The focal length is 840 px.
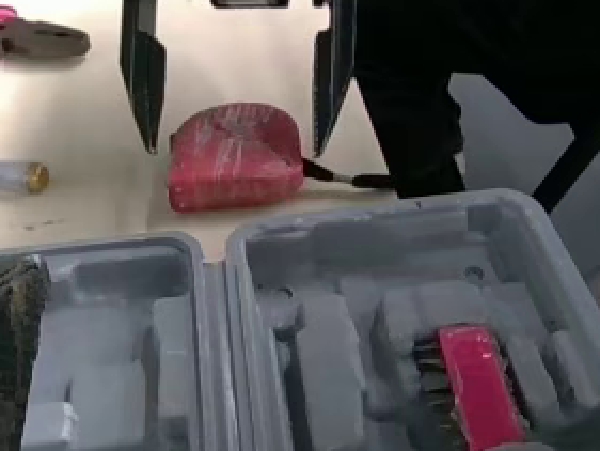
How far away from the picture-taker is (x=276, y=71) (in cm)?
43.3

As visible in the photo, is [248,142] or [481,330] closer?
[481,330]

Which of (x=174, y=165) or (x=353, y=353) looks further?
(x=174, y=165)

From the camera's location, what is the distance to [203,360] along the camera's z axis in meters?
0.268

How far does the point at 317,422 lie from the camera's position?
10.04 inches

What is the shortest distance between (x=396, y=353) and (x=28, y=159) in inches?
8.21

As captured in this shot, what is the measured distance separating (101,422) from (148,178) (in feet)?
0.458

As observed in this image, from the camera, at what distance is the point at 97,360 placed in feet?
0.929

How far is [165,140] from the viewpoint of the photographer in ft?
1.299

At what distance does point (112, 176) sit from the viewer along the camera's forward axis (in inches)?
14.86

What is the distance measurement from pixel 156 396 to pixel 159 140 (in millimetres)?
160

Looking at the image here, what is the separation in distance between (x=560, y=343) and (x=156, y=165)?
7.68 inches

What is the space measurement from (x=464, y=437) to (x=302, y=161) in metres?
0.150

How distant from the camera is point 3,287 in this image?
0.280 ft

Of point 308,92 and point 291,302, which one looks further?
point 308,92

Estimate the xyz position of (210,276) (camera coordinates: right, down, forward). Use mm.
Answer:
(-32, 18, 298)

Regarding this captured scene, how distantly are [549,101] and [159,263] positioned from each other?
717 mm

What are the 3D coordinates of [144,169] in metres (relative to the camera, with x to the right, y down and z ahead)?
(-0.071, -0.025, 0.379)

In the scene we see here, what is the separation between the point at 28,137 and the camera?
15.80 inches

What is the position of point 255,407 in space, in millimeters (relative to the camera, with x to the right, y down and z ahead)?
(-14, 54, 253)

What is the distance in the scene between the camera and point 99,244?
0.311 metres
